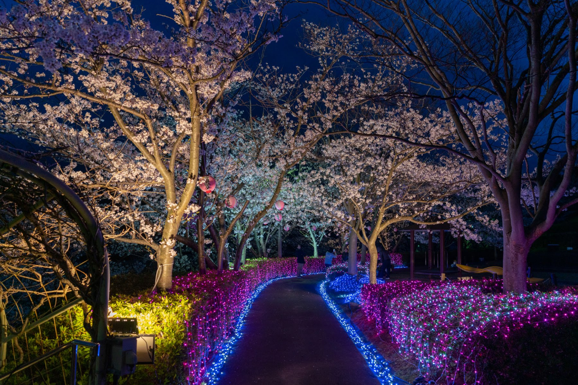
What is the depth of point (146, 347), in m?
3.55
